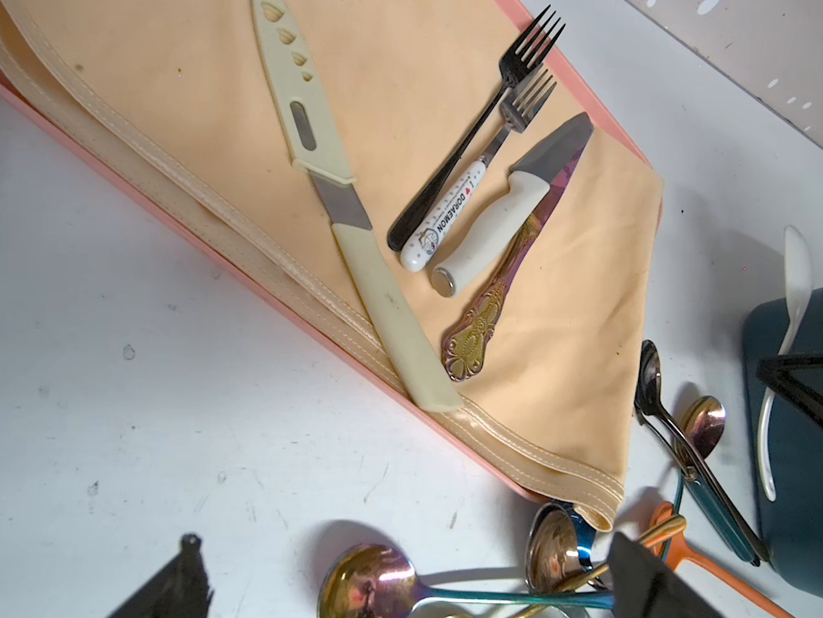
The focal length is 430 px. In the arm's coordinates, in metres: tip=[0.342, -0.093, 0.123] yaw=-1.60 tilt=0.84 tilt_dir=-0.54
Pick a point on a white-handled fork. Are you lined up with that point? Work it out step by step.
White-handled fork: at (447, 218)
Spot straight below the gripper: (291, 497)
Offset right in the picture ≈ 0.071 m
Offset up in the picture ≈ 0.133 m
Picture right, in the arm's axes = (cos(yaw), sin(yaw)) = (cos(-1.60), sin(-1.60)) = (-0.029, -1.000)
Picture up, in the arm's axes = (-sin(yaw), cos(yaw)) = (1.000, -0.029)
Move = offset right * picture right + offset up * picture up = 0.071 * (-0.029, -1.000) + 0.133 * (1.000, -0.029) = (0.131, -0.075) m
Target = tip + move = (0.342, -0.093) + (0.131, -0.075) = (0.473, -0.168) m
Distance to move = sqrt(0.131^2 + (-0.075)^2) = 0.151 m
Lined up (within 0.02 m)? 0.151 >= 0.02, so no
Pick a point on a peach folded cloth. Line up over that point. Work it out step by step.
Peach folded cloth: at (173, 73)
Spot straight below the gripper: (291, 497)
Offset right in the picture ≈ -0.066 m
Offset up in the picture ≈ 0.173 m
Picture right, in the arm's axes = (cos(yaw), sin(yaw)) = (cos(-1.60), sin(-1.60)) = (-0.029, -1.000)
Picture up, in the arm's axes = (-sin(yaw), cos(yaw)) = (1.000, -0.029)
Move = offset right * picture right + offset up * picture up = -0.066 * (-0.029, -1.000) + 0.173 * (1.000, -0.029) = (0.175, 0.061) m
Target = tip + move = (0.342, -0.093) + (0.175, 0.061) = (0.517, -0.032) m
Distance to move = sqrt(0.175^2 + 0.061^2) = 0.185 m
Lined up before the move (within 0.02 m)? 0.185 >= 0.02, so no
